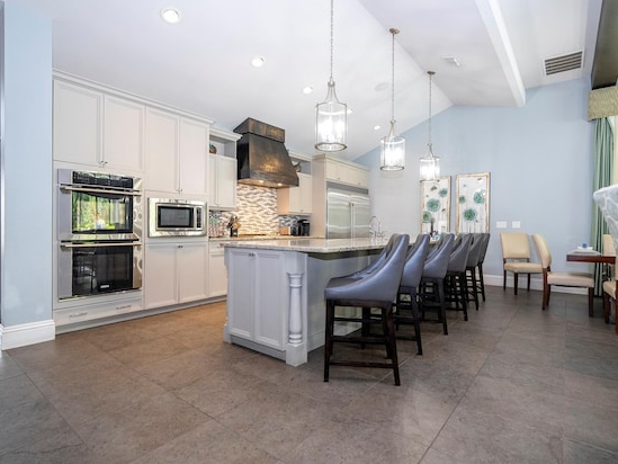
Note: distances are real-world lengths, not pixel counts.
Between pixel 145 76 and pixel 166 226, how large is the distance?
168cm

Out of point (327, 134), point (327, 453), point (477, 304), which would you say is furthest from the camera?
point (477, 304)

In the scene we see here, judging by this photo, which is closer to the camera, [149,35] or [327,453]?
[327,453]

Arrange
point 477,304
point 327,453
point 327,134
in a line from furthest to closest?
point 477,304
point 327,134
point 327,453

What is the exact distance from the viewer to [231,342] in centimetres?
282

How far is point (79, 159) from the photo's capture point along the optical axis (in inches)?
127

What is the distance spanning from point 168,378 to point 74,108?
2711 mm

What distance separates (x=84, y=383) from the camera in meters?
2.11

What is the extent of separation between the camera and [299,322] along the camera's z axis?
2.38 meters

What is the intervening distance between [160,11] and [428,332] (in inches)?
151

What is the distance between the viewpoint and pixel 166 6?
300 centimetres

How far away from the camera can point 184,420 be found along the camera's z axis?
171 cm

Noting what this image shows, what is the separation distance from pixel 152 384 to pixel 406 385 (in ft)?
5.18

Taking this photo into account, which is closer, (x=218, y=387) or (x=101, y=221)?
(x=218, y=387)

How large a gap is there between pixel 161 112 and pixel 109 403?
315 cm

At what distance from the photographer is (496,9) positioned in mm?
3332

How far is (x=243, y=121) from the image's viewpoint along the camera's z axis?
4997 millimetres

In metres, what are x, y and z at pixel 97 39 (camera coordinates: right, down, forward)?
(-1.98, -1.80, 3.14)

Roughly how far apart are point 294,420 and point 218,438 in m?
0.37

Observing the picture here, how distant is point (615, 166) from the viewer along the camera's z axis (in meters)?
4.60

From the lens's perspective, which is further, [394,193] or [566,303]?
[394,193]

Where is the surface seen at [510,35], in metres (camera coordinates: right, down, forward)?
(2.41, -2.34, 3.94)

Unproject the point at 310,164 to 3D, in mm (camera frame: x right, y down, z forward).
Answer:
(25, -1300, 6460)
